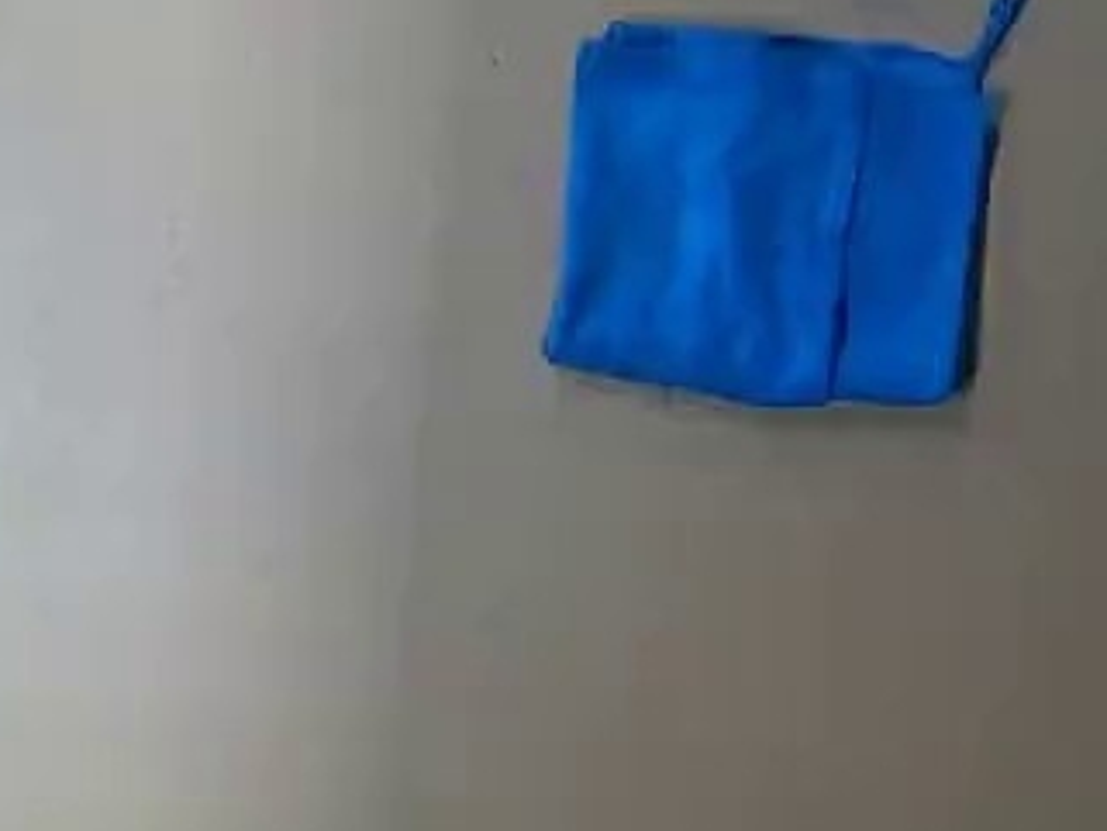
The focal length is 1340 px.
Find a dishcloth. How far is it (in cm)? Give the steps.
Location: (774, 212)
Edge pixels: (565, 150), (991, 192)
Size in the image = sqrt((991 - 565)^2 + (192 - 150)^2) = 428 px
Real size: about 17.8 cm
Distance = focal length * real size / size in the image = 1340 * 17.8 / 428 = 55.7 cm
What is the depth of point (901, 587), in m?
0.586
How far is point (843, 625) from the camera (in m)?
0.589
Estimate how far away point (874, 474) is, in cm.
57.9
